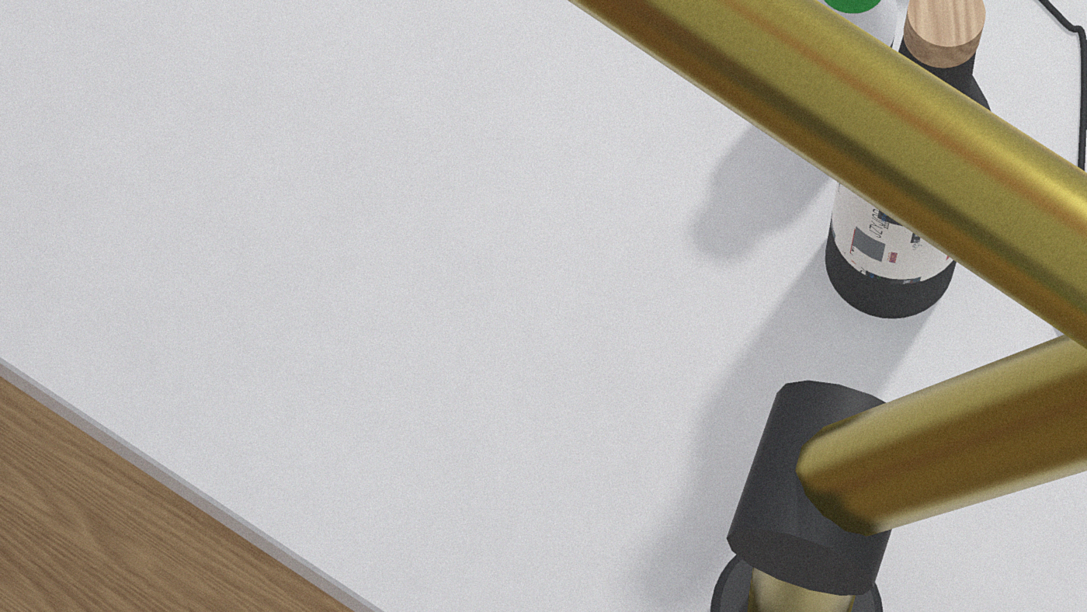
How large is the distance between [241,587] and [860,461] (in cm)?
123.6

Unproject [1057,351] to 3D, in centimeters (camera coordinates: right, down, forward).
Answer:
(15.8, 1.4, 81.0)

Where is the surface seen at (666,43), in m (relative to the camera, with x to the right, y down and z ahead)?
(0.039, -0.083, 0.830)

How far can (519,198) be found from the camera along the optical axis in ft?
4.079

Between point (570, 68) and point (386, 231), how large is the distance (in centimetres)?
12.2

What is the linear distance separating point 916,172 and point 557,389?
0.439 metres

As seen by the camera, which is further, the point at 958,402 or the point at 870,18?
the point at 870,18

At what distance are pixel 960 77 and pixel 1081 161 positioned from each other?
22.4 cm

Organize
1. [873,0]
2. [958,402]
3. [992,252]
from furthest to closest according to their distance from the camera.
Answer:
[873,0]
[958,402]
[992,252]

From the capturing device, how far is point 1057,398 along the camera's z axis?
2.637 ft

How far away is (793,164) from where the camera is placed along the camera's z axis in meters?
1.247

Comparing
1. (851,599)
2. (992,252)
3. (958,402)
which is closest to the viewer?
(992,252)

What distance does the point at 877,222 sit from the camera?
3.701 feet

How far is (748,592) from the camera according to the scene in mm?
1128

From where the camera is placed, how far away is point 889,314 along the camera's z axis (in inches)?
47.64

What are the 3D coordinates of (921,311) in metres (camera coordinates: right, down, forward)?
(0.174, 0.003, 1.214)

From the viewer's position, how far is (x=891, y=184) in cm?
79.2

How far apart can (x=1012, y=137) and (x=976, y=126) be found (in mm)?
11

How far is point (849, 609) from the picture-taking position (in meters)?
1.084

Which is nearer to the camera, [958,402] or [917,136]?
[917,136]

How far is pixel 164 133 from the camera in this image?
4.139 feet

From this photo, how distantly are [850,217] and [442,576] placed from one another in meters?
0.240
